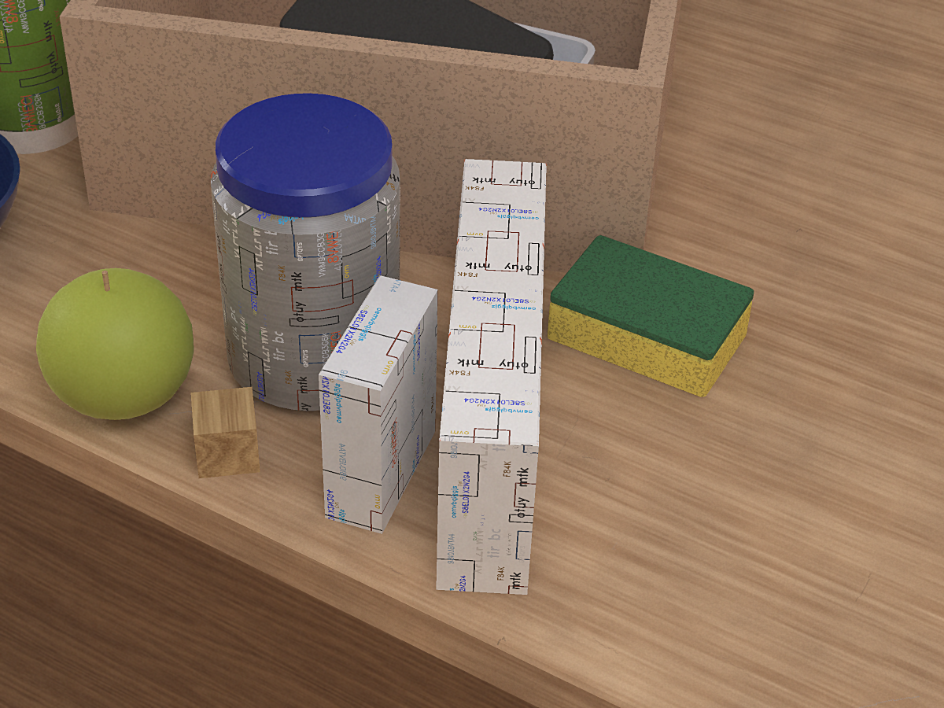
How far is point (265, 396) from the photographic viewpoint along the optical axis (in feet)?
2.586

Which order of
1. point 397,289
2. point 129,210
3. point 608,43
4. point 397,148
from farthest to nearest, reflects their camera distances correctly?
1. point 608,43
2. point 129,210
3. point 397,148
4. point 397,289

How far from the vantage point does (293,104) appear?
755mm

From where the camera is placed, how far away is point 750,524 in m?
0.750

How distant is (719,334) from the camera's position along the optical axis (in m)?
0.798

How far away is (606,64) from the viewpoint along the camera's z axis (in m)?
1.008

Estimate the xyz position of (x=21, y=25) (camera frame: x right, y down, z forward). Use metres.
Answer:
(-0.241, -0.175, 0.891)

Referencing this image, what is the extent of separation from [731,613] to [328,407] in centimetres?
19.3

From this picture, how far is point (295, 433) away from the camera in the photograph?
2.574ft

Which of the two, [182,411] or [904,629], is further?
[182,411]

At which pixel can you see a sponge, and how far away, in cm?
[650,315], 80.8 cm

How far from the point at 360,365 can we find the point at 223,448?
0.320 feet

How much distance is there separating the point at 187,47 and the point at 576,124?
19.6 centimetres

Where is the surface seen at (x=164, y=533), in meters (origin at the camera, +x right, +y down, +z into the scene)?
(-0.284, 0.166, 1.541)

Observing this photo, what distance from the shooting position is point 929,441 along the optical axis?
793 mm

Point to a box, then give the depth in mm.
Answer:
[378,403], 685 mm

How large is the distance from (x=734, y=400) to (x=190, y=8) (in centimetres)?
41.4

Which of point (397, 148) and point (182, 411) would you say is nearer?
point (182, 411)

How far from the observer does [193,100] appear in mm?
847
